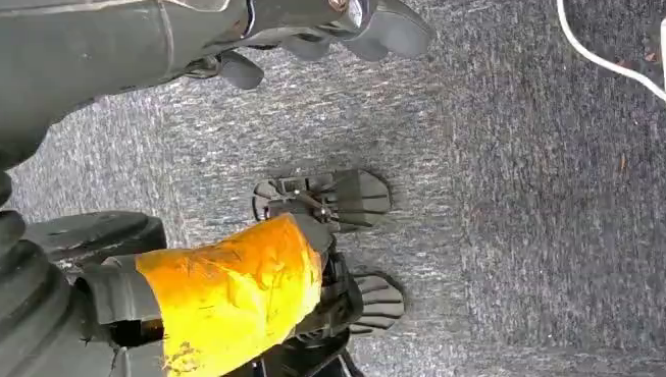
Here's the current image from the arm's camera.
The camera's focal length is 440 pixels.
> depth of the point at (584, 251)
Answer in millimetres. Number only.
569
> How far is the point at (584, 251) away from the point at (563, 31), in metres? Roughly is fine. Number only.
0.28
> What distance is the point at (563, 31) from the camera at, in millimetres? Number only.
531
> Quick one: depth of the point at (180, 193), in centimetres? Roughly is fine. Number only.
72
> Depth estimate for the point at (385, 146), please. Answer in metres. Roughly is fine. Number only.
0.62
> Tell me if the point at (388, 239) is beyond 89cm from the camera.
no
